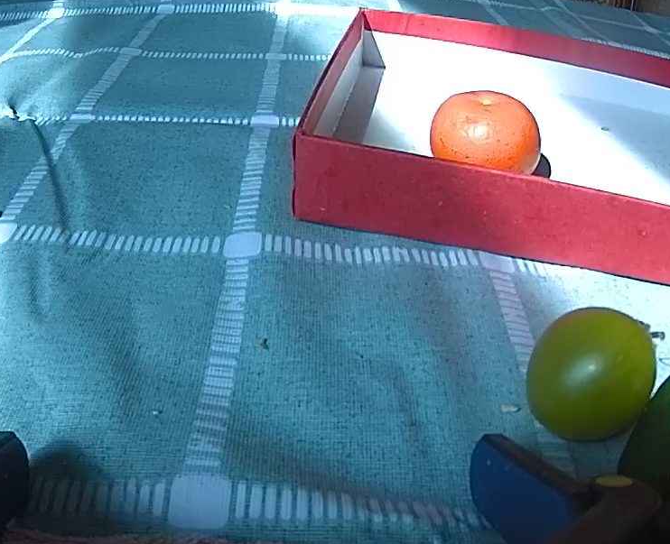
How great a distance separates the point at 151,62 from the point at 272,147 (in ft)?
0.452

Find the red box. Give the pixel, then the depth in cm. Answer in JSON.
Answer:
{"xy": [496, 214], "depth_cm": 22.1}

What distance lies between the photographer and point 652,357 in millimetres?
157

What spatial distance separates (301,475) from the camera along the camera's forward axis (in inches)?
5.90

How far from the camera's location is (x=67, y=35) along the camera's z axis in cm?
41.8

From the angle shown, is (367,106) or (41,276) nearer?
(41,276)

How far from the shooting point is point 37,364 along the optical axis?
17.1cm

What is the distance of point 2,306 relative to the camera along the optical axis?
0.623 feet

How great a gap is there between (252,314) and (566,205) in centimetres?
10.8

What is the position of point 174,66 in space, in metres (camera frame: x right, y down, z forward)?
(-0.091, -0.120, 0.369)

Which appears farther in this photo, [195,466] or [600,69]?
[600,69]

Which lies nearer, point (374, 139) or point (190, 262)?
point (190, 262)

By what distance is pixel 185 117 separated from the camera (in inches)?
12.30

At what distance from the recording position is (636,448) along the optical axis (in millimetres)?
148

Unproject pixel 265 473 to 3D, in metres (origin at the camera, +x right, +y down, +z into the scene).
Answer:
(-0.015, 0.046, 0.149)

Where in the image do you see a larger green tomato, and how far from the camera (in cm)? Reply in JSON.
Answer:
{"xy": [592, 374], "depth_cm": 15.3}

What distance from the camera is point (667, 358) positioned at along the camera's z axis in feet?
0.647

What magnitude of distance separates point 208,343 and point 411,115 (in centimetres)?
18.3

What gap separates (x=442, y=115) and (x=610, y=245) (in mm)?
82
